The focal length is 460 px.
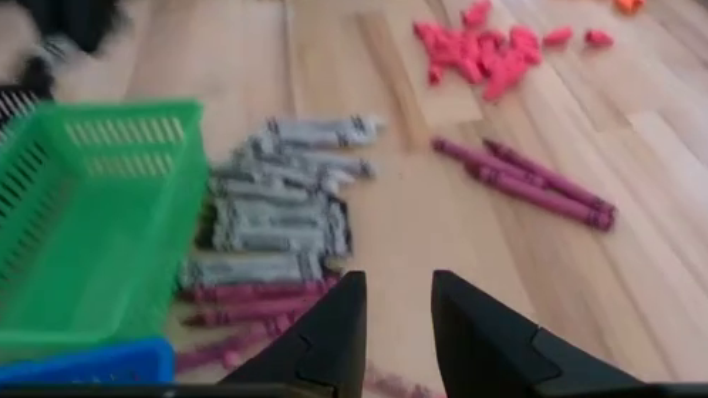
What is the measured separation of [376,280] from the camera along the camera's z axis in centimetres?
24.9

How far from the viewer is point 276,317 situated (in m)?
0.236

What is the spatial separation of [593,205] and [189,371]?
237 millimetres

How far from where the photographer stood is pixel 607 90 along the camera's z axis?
1.124 ft

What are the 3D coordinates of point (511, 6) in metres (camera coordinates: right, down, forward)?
(0.148, -0.181, 0.436)

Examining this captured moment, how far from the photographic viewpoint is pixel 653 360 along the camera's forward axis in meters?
0.210

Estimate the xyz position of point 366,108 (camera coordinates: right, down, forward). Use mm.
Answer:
(9, -68, 349)

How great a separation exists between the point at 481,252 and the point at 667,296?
0.309 feet

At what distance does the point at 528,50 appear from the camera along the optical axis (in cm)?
37.1

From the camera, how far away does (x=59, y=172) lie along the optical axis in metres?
0.292

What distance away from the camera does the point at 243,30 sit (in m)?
0.442

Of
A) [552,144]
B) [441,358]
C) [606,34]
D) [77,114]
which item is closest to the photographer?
[441,358]

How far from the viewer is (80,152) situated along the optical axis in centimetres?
29.7

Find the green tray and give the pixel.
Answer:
(43, 219)

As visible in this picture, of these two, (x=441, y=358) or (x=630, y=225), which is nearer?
(x=441, y=358)

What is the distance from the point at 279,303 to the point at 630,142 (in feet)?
0.819

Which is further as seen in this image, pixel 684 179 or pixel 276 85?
pixel 276 85

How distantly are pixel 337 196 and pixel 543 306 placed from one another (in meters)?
0.134
